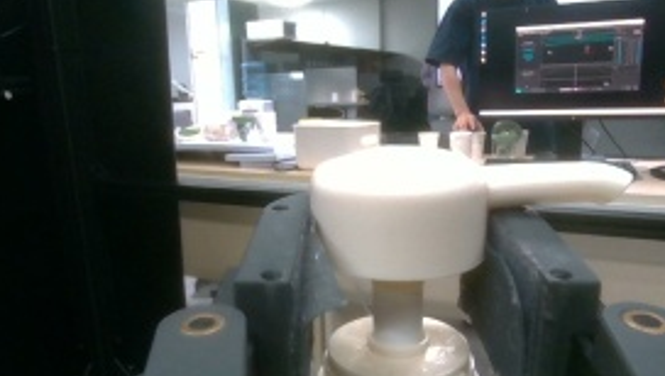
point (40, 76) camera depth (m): 1.24
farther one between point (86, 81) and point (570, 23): point (570, 23)
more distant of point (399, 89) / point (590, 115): point (399, 89)
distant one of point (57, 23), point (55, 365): point (55, 365)
